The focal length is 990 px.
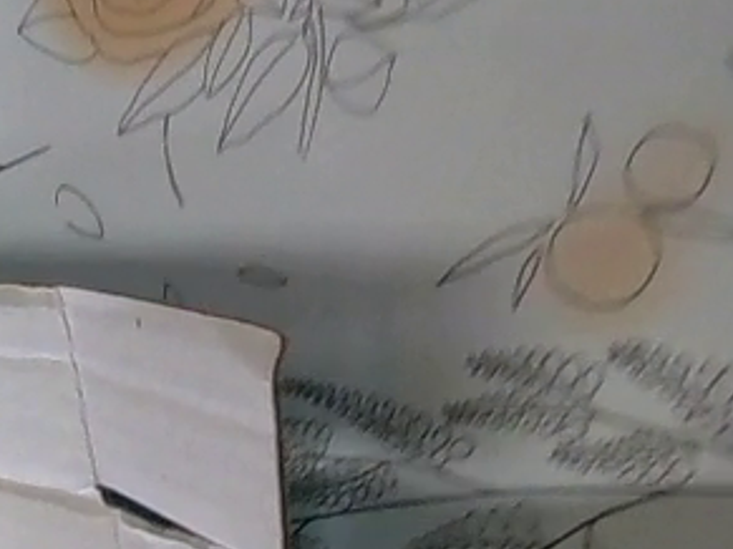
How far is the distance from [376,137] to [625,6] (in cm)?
3.0

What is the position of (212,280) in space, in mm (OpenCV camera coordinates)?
(-20, 1, 130)

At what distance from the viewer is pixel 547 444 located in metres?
0.109

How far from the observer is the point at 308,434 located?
0.124 meters

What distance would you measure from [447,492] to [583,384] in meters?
0.021

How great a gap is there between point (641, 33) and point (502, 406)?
4.1 centimetres

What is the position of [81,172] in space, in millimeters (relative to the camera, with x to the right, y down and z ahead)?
(-41, -14, 140)

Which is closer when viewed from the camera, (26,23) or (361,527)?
(361,527)

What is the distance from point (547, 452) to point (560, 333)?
0.043 feet

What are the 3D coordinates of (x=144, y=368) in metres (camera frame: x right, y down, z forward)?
(-0.029, 0.012, 0.124)

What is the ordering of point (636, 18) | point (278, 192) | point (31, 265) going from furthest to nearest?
point (31, 265), point (278, 192), point (636, 18)

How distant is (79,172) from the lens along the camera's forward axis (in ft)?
0.461

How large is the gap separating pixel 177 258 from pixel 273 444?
32mm

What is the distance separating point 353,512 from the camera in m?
0.121

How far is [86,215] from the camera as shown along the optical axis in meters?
0.140

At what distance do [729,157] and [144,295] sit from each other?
7.6 cm

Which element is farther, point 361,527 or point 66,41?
point 66,41

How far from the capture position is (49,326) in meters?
0.132

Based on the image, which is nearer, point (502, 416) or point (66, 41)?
point (502, 416)

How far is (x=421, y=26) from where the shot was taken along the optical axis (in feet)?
0.379

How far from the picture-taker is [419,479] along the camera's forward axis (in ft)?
0.382

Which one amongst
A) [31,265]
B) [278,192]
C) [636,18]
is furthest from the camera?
[31,265]

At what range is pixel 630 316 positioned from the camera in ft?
0.345
